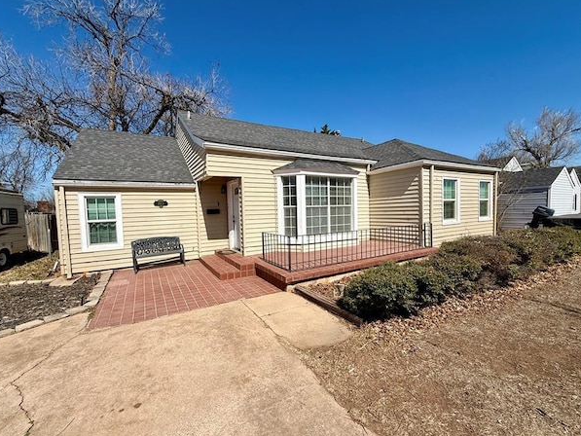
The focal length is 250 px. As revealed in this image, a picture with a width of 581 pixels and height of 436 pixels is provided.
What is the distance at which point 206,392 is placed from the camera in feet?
8.24

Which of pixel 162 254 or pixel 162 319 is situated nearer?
pixel 162 319

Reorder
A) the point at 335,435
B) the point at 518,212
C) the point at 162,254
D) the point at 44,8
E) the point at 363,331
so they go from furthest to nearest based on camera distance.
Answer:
1. the point at 518,212
2. the point at 44,8
3. the point at 162,254
4. the point at 363,331
5. the point at 335,435

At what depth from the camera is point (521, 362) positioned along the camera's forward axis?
2.92 meters

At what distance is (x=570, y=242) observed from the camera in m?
7.86

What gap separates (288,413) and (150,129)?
1943cm

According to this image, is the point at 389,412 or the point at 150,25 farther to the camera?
the point at 150,25

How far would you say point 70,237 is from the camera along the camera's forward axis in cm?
690

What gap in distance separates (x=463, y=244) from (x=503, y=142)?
72.3ft

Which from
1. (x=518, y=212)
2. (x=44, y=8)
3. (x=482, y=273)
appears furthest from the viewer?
(x=518, y=212)

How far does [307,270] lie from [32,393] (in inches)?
181

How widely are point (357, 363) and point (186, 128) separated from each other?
8.55 meters

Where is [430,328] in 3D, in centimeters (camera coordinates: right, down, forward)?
(208, 165, 378)

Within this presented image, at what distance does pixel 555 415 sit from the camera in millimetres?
2148

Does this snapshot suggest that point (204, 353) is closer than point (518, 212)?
Yes

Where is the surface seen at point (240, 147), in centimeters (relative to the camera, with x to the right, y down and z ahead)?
(-145, -204, 723)

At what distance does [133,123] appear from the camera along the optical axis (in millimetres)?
16548

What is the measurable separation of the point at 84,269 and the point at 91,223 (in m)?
1.35

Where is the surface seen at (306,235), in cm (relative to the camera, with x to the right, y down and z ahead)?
(46, 53, 775)

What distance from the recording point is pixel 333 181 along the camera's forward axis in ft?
27.8

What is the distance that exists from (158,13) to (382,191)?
1719 cm

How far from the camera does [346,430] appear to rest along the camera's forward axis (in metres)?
2.05

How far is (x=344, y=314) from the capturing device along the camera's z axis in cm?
419
